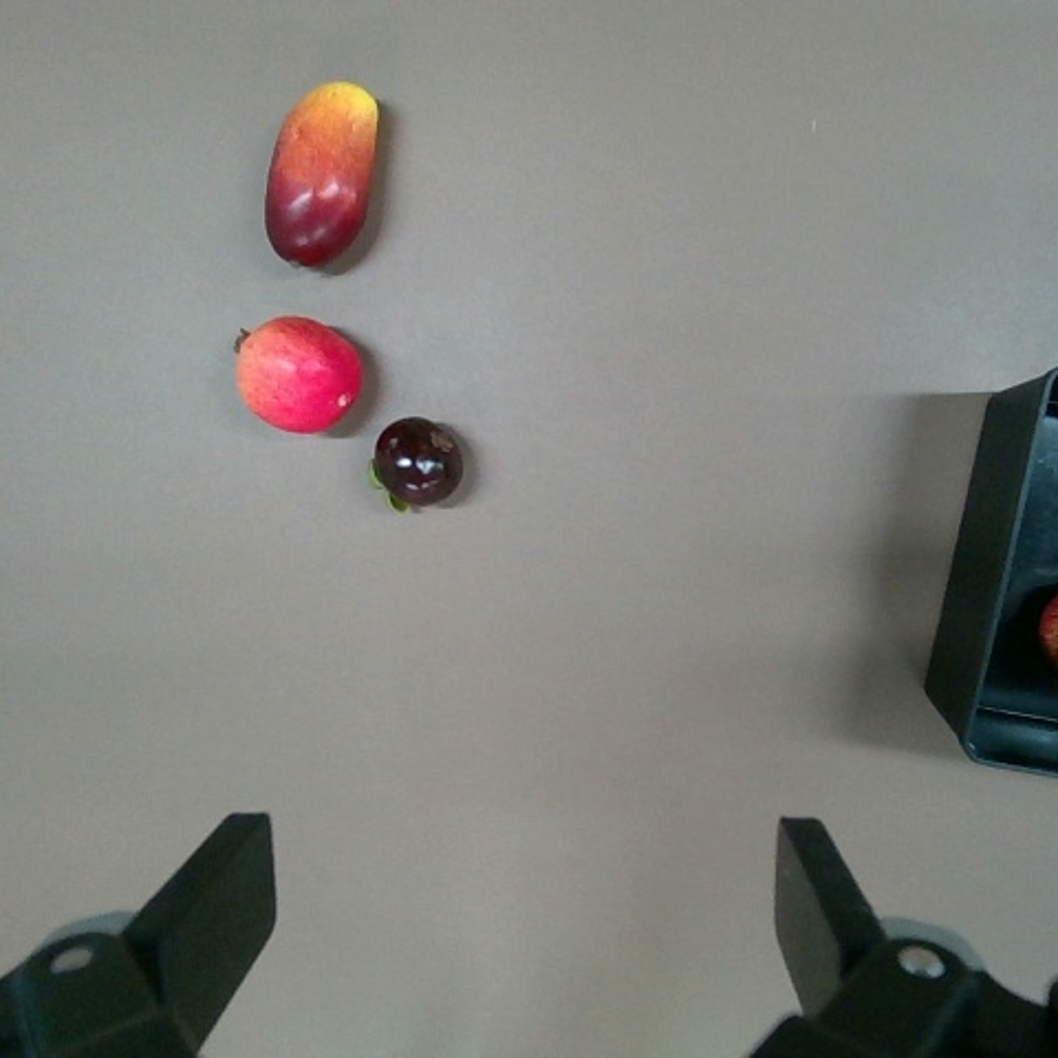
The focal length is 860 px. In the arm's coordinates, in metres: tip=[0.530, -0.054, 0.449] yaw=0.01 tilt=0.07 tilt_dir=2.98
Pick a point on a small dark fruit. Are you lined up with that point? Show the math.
Small dark fruit: at (417, 463)
Where the gripper would land: (606, 576)
Gap right in the image ≈ -0.121 m
Gap up in the image ≈ 0.082 m
Image right, in the arm's axes = (cos(yaw), sin(yaw)) = (cos(0.01), sin(0.01)) = (1.000, 0.010)
Image up, in the arm's axes = (-sin(yaw), cos(yaw)) = (-0.010, 1.000)
Move = gap right · image right + gap up · image up = -0.121 · (1.000, 0.010) + 0.082 · (-0.010, 1.000) = (-0.122, 0.081) m
Target = tip + move = (0.530, -0.054) + (-0.122, 0.081) = (0.408, 0.027) m
Length of the move = √((-0.122)² + 0.081²) = 0.146 m
Lined up (within 0.02 m)? 0.146 ≥ 0.02, so no
